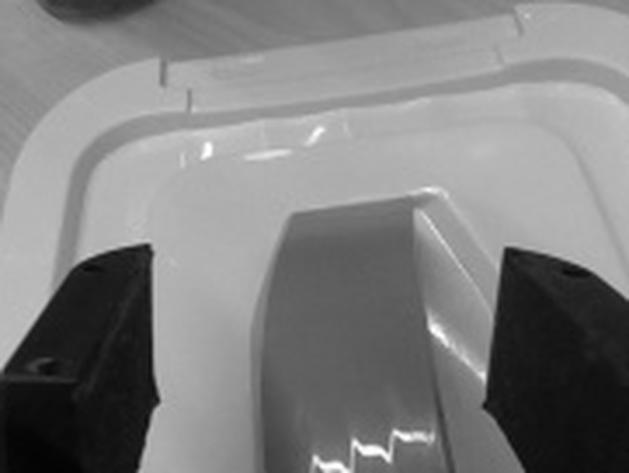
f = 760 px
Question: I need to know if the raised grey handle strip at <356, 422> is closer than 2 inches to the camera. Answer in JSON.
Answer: {"estimate": false}

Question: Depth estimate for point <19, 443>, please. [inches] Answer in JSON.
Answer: {"estimate_in": 3}

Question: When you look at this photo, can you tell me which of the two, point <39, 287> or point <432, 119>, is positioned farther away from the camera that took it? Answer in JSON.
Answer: {"estimate": "point <432, 119>"}

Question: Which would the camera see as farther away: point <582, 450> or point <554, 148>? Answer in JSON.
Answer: {"estimate": "point <554, 148>"}

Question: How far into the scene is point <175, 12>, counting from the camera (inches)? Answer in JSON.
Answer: {"estimate_in": 9}

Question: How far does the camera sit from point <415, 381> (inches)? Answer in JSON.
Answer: {"estimate_in": 4}

